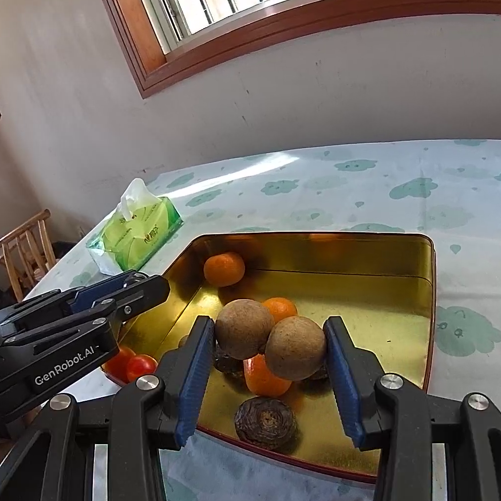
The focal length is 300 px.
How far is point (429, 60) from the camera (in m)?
0.43
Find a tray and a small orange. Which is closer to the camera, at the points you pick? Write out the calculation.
Tray: at (370, 279), depth ≈ 25.9 cm
Small orange: at (225, 268), depth ≈ 29.4 cm
Comparison: 25.9 < 29.4
Answer: tray
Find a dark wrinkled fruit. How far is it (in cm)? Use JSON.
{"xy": [266, 422], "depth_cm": 16.4}
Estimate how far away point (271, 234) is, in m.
0.28
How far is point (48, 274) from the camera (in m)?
0.52
